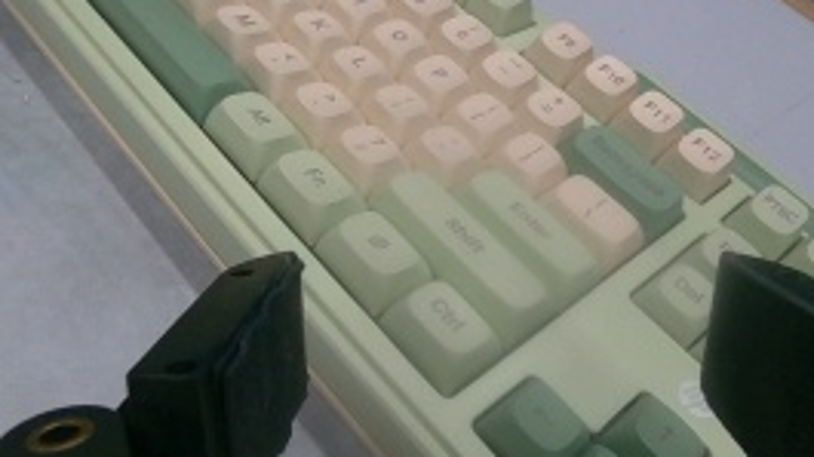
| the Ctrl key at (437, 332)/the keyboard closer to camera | Ctrl key |
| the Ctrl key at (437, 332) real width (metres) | 0.02 |
